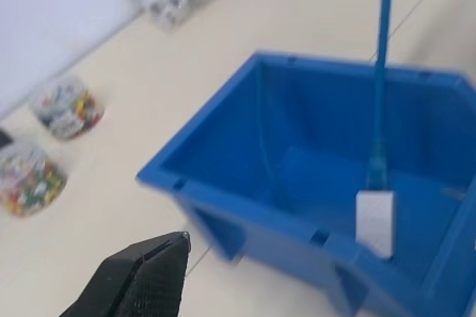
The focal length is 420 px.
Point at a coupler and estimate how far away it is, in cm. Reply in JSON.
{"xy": [374, 221], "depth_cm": 25.0}
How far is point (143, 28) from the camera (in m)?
0.636
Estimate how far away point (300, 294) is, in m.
0.267
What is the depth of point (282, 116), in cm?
31.6
